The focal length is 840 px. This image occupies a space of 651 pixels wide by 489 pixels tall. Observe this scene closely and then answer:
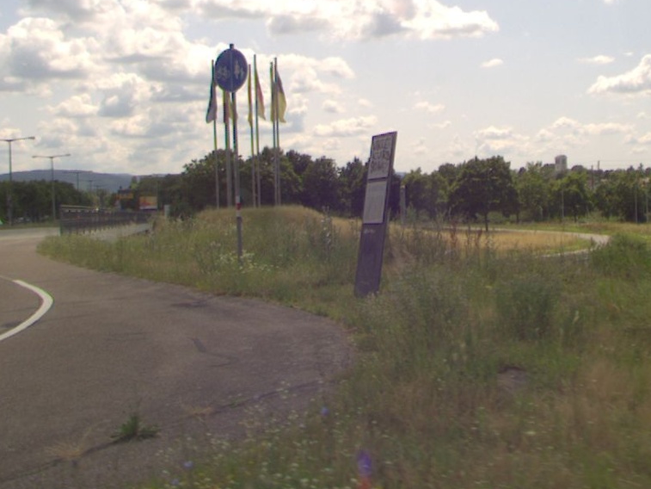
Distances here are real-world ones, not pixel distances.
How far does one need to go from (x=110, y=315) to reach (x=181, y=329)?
1.58 metres

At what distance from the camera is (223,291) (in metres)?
11.7

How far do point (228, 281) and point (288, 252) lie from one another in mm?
1658

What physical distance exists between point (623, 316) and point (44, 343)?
5565 mm

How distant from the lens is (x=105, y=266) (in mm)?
15301

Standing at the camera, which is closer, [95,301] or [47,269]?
[95,301]

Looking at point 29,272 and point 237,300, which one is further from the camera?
point 29,272

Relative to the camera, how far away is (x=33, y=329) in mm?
9419

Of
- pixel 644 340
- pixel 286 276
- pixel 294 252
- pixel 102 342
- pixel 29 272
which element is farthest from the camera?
pixel 29 272

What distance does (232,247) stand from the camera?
52.2 ft

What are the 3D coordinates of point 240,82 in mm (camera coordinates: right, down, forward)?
(-1202, -2223, 11955)

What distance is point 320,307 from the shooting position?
9506 mm

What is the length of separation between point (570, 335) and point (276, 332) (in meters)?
2.93

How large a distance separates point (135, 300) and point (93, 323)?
1791 mm

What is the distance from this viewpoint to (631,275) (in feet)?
30.0

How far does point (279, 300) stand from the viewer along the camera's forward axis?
1070 cm

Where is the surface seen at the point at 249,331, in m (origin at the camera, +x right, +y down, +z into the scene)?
(-0.74, 0.82, 8.59)

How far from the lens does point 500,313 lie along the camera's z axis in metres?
7.64

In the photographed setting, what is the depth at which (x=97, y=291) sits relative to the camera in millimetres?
12389

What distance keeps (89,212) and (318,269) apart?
25332 millimetres

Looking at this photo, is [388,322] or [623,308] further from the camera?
[623,308]

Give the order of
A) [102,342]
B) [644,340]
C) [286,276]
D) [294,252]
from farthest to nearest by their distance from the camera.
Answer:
1. [294,252]
2. [286,276]
3. [102,342]
4. [644,340]

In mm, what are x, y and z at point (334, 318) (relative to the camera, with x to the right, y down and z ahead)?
(116, 750, 9149)
